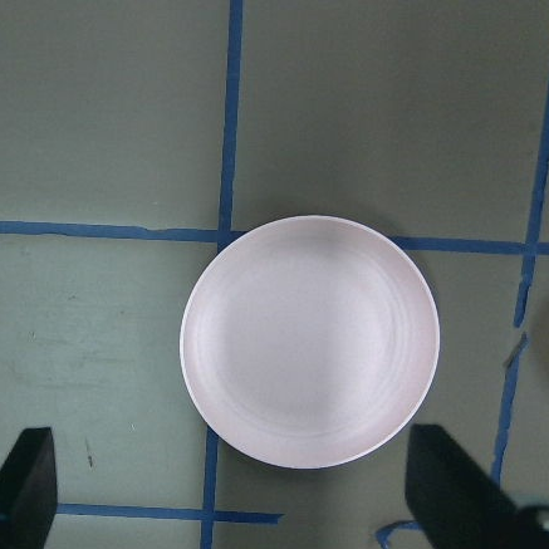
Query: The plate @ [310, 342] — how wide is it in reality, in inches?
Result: 7.7in
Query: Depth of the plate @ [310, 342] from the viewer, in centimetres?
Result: 47.0cm
